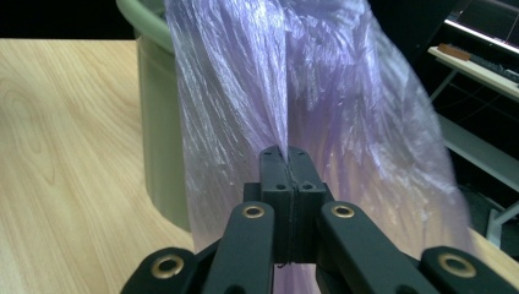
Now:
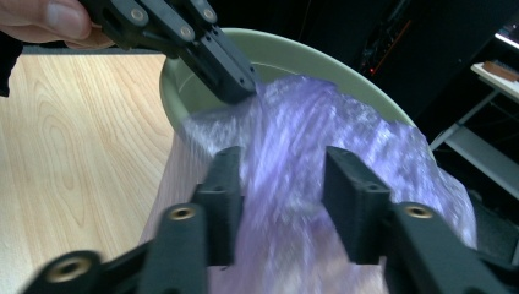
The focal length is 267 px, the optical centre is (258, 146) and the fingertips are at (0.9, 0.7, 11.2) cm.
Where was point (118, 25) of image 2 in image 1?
out of view
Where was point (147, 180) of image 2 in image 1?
[119, 144]
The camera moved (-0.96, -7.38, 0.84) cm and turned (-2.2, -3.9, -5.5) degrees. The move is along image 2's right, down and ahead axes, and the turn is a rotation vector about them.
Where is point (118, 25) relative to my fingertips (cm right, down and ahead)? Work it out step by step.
Same point in image 1: out of view, so can't triangulate
Depth by eye ~ 12.1 cm
Right of the camera = (x - centre x) * depth / focal length = (118 - 258) * 12.1 / 267 = -6.3 cm
Down from the camera = (y - centre y) * depth / focal length = (25 - 146) * 12.1 / 267 = -5.5 cm
From the fingertips = (right, down, depth) - fingertips = (-6.3, -5.5, 12.1) - (0.9, 0.7, 11.2) = (-7.2, -6.2, 0.9) cm
Between the fingers? no
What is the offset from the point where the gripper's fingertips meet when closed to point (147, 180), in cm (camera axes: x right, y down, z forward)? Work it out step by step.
Same point in image 1: (119, 144)
Lens distortion: small
Without the rotation = (119, 144) rotated by (2.2, 3.9, 5.5) degrees = (142, 122)
Disparity in y = 122 - 180 = -58 px
Pixels from centre = 122 - 146 = -24 px
Depth = (focal length * move down - pixels from centre * move ahead) / disparity = (267 * (-7.38) - (-24) * 0.84) / (-58) = (-1970.46 - (-20.16)) / (-58) = -1950.3 / (-58) = 33.6 cm
Right of the camera = (x - centre x) * depth / focal length = (147 - 258) * 33.6 / 267 = -14.0 cm
Down from the camera = (y - centre y) * depth / focal length = (180 - 146) * 33.6 / 267 = 4.3 cm
From the fingertips = (right, down, depth) - fingertips = (-14.0, 4.3, 33.6) - (0.9, 0.7, 11.2) = (-14.9, 3.6, 22.4) cm
Between the fingers? no
